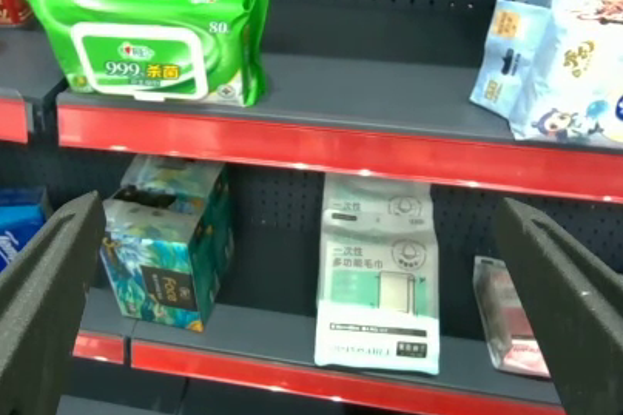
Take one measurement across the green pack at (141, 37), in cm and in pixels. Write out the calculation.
Physical span ≈ 18.3 cm
Opposite edges: (47, 36), (259, 40)
Span in pixels = sqrt((259 - 47)^2 + (40 - 36)^2) = 212 px
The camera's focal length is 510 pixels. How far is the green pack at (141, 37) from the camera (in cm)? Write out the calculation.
Depth = focal length * physical span / span in pixels = 510 * 18.3 / 212 = 44.0 cm
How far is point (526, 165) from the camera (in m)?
0.443
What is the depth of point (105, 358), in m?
0.739
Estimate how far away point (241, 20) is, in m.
0.411
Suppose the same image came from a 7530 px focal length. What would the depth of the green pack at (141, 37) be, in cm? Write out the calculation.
Depth = focal length * physical span / span in pixels = 7530 * 18.3 / 212 = 650.0 cm
